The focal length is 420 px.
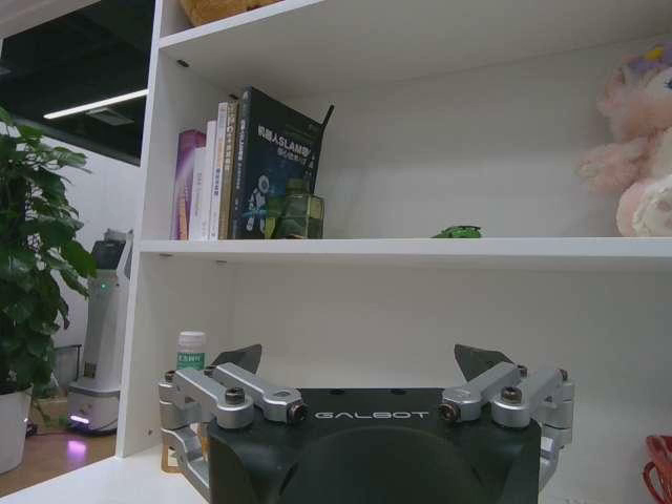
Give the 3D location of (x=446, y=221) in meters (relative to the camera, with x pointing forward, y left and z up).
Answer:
(0.693, -0.187, 0.058)

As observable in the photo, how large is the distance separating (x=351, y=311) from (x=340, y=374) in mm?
116

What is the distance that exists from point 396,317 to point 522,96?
1.360 ft

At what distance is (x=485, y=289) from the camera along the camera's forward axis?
65.4 centimetres

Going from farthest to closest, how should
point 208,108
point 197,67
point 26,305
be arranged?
point 26,305, point 208,108, point 197,67

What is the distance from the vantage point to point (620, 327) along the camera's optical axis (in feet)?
1.873

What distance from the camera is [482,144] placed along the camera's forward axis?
26.67 inches

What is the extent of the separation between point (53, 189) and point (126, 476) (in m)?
2.256

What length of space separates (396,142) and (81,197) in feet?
12.959

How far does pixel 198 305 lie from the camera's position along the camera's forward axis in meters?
0.787

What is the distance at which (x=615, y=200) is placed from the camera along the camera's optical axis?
0.584 m

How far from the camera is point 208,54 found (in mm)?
706

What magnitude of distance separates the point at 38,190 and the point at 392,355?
2547 mm

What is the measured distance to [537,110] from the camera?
644mm

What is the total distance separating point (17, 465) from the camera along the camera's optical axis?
2.179 m

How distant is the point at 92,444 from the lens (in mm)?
2499

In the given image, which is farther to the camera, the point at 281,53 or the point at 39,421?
the point at 39,421

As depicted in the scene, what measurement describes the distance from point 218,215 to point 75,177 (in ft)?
12.652

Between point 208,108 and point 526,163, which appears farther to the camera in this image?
point 208,108

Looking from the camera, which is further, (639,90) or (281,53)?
(281,53)

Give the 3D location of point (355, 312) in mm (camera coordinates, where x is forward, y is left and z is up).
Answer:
(750, -37, -102)

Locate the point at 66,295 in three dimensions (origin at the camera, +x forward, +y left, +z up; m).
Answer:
(3.546, 2.311, -0.344)

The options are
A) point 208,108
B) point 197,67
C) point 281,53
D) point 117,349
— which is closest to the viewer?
point 281,53
